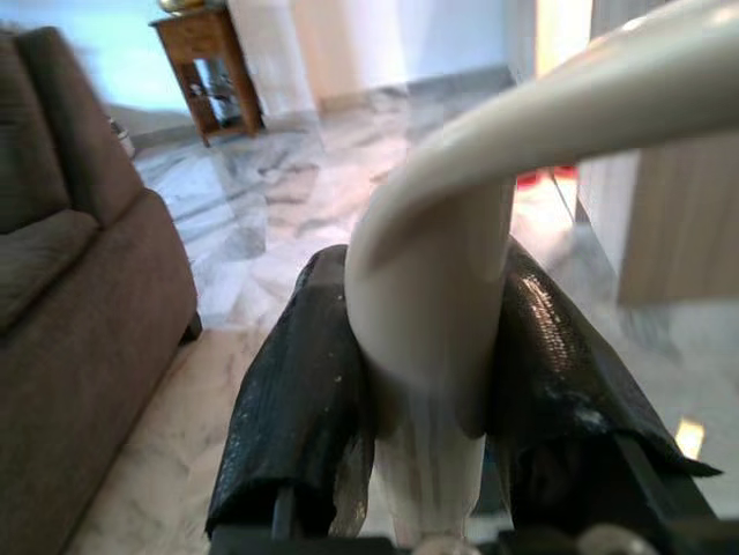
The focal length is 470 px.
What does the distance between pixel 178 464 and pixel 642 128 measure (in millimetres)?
1113

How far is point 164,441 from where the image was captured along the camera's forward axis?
1044 millimetres

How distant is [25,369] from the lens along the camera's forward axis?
0.812 metres

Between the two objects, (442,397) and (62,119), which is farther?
(62,119)

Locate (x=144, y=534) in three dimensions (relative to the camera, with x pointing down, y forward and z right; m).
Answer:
(0.500, 0.883, -0.422)

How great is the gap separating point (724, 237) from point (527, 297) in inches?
43.86

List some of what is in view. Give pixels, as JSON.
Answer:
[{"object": "cream broom handle", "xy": [440, 289]}]

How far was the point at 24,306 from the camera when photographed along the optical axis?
810mm

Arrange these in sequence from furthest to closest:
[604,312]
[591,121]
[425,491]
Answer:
[604,312] → [425,491] → [591,121]

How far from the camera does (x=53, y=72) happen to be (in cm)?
89.1

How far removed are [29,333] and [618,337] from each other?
1152 mm

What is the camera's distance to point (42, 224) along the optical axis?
86.9 cm

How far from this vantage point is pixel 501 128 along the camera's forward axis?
0.193ft

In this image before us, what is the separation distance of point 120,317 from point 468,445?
1.032 m

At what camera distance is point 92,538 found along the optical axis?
902 millimetres

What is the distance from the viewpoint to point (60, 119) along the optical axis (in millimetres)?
902

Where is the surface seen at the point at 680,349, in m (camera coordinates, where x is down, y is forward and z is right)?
(0.159, 0.939, 0.640)

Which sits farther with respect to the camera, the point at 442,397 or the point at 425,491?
the point at 425,491
